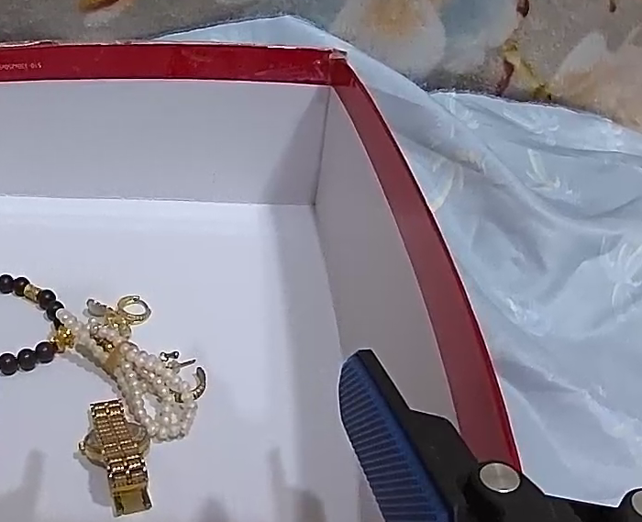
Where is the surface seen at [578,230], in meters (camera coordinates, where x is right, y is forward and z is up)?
(0.148, 0.299, 0.014)

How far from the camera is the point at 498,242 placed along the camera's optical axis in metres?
0.296

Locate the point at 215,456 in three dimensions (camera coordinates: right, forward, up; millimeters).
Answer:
(-35, 191, -69)

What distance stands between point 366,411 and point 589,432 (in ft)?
0.546

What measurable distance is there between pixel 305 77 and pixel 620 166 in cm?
24.8

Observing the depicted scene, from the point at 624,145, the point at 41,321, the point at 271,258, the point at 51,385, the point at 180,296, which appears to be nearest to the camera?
the point at 51,385

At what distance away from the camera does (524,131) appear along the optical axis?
382 millimetres

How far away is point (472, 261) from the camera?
29.0 cm

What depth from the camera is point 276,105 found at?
0.896 feet

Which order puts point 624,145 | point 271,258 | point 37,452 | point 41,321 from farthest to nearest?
point 624,145, point 271,258, point 41,321, point 37,452

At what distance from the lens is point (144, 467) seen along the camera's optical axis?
0.177 meters

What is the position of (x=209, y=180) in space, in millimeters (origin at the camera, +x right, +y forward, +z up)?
(-58, 293, 42)

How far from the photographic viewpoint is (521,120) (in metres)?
0.395

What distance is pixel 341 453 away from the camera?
7.94 inches

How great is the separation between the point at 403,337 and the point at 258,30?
0.259 meters

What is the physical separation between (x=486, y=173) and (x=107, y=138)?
0.207 meters

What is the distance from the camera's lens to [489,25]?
1.253 feet

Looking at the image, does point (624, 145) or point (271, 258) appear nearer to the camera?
point (271, 258)

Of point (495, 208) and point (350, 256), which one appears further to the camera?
point (495, 208)

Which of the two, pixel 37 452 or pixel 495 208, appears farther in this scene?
pixel 495 208

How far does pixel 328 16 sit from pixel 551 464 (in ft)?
0.983

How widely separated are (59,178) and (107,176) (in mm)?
27

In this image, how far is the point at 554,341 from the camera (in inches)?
10.16
